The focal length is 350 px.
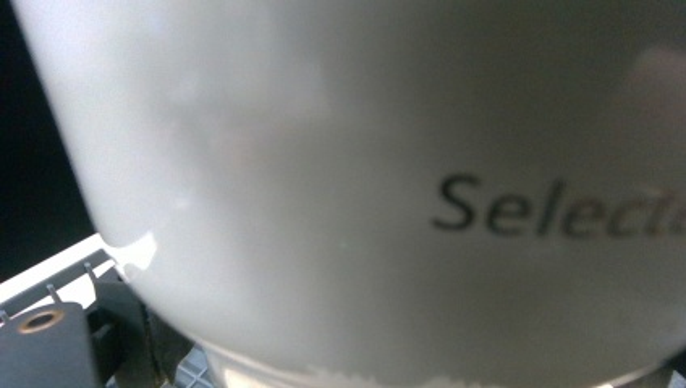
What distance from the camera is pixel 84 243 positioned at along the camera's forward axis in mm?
380
